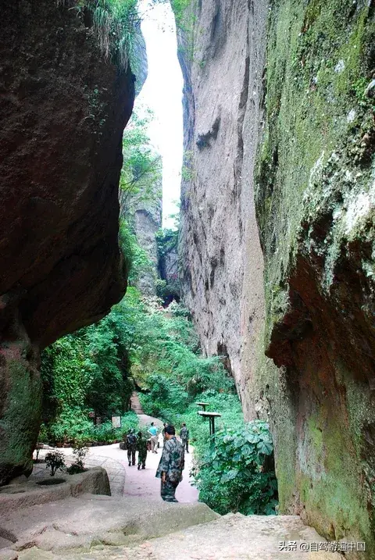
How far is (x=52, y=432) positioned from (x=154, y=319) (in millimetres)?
10142

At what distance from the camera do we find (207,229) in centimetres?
1644

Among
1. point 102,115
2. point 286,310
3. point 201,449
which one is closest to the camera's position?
point 286,310

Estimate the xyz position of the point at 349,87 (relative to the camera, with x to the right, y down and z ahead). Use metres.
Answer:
(0.87, -1.04, 2.23)

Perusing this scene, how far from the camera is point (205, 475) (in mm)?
6852

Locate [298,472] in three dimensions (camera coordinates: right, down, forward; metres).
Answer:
(1.23, 2.14, 4.62)

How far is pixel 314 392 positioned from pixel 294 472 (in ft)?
4.53

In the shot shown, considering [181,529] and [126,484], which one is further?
[126,484]

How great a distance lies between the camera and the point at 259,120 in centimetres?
629

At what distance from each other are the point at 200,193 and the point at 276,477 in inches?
515

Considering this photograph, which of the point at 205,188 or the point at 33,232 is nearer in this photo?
the point at 33,232

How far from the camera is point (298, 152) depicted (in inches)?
126

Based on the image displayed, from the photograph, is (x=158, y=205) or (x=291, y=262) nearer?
(x=291, y=262)

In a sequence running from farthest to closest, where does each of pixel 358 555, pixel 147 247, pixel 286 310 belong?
1. pixel 147 247
2. pixel 286 310
3. pixel 358 555

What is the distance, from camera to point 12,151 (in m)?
5.84

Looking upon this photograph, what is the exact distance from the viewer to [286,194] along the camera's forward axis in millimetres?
3703

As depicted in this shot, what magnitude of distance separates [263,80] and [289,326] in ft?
11.9

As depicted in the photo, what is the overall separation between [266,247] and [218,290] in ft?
35.0

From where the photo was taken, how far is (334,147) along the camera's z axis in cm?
234

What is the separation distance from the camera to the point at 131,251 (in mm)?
11438

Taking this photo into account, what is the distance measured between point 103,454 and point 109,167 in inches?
377

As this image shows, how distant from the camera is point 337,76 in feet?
8.02

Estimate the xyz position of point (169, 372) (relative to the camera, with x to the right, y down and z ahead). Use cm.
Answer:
(-85, 447, 1997)
